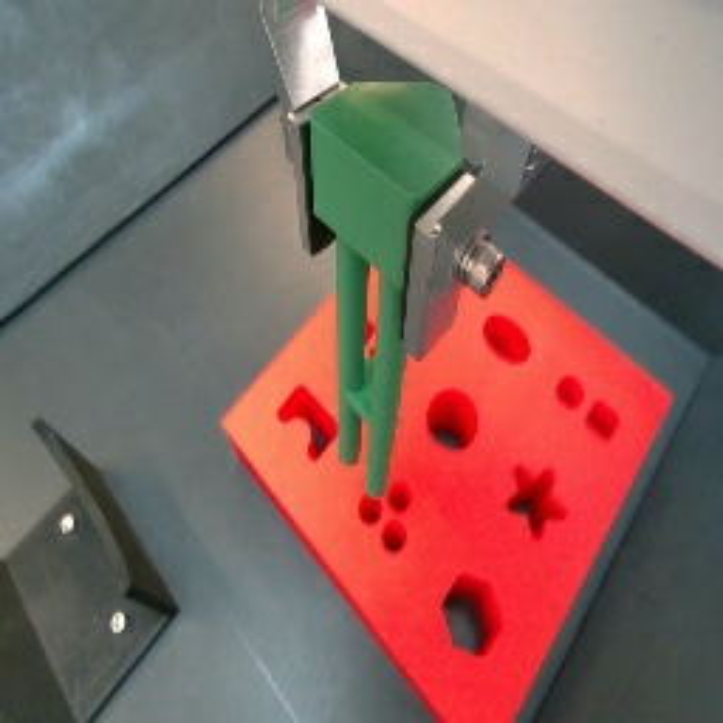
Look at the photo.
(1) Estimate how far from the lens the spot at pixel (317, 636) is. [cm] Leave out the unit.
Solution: 30.6
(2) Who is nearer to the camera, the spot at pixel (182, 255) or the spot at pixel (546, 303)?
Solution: spot at pixel (546, 303)
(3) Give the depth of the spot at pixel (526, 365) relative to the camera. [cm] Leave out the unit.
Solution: 32.4
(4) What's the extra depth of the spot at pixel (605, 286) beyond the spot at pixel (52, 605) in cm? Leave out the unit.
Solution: 9.4
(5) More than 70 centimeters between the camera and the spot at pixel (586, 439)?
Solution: No.
